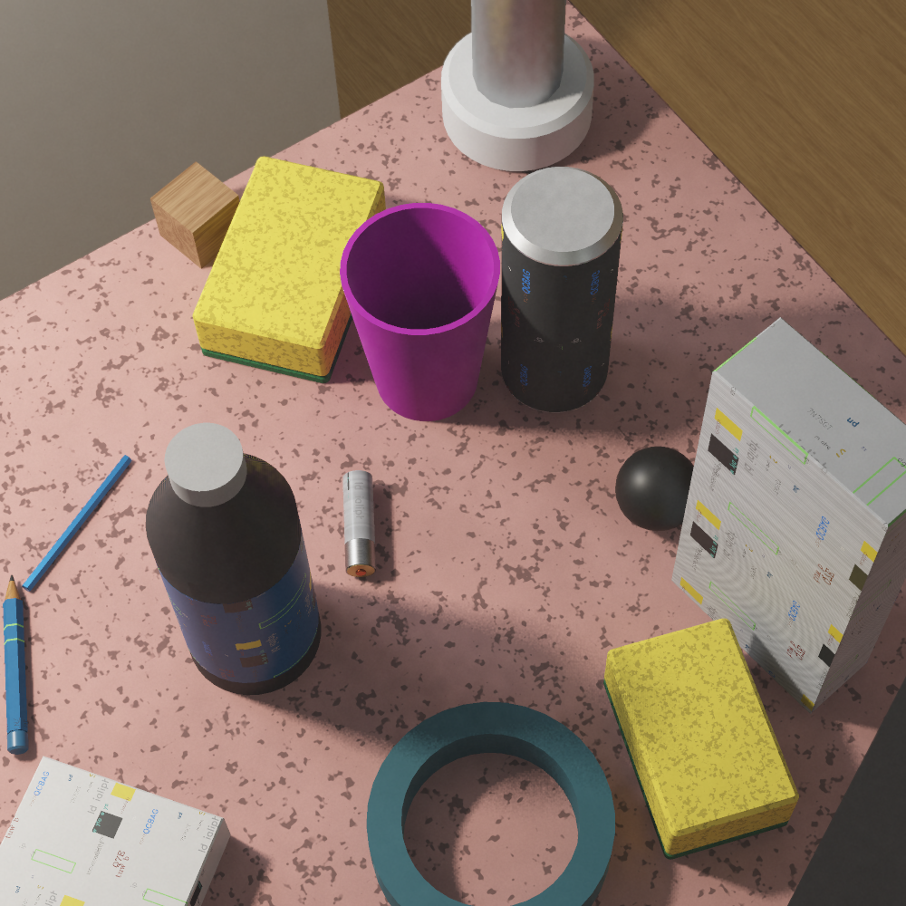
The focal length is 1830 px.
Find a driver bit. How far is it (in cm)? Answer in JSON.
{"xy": [76, 524], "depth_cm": 86.9}
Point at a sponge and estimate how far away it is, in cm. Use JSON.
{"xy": [698, 738], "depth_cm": 77.8}
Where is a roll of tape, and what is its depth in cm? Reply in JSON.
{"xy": [490, 737], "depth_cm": 79.7}
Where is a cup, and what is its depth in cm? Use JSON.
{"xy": [422, 291], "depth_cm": 89.1}
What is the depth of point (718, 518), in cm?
76.8
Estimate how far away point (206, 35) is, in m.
1.37
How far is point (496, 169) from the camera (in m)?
0.97
